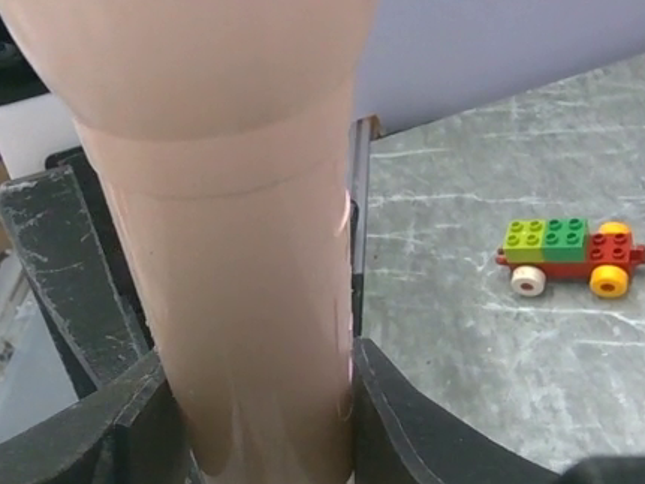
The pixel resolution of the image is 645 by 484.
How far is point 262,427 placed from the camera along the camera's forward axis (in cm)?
10.8

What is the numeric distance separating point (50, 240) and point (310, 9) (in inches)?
4.81

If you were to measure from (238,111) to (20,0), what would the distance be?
0.025 meters

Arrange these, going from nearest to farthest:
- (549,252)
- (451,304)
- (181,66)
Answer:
(181,66)
(549,252)
(451,304)

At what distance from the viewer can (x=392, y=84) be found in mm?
830

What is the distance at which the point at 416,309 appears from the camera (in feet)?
2.016

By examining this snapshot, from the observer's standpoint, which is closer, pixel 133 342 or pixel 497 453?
pixel 497 453

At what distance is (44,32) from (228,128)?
2.1cm

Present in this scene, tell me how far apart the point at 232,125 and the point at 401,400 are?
51 mm

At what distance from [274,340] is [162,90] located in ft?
0.140

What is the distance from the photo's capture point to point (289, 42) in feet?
0.224

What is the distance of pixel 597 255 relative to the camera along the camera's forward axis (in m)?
0.534

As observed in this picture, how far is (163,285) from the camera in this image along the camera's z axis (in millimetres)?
92

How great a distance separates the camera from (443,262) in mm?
641

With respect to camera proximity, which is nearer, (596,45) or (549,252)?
(549,252)

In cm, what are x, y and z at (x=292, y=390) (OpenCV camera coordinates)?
(-0.5, 2.4, 10.4)

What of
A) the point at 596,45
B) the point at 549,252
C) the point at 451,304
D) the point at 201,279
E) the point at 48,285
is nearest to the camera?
the point at 201,279

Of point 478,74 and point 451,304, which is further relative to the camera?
point 478,74

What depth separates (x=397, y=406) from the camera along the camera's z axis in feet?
0.320

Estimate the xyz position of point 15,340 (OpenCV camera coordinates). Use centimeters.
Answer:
(-42.4, 13.6, 87.1)

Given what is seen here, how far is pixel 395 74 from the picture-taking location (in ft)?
2.694

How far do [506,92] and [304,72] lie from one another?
80.7 centimetres

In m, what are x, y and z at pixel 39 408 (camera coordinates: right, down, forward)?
(-0.336, 0.197, 0.749)
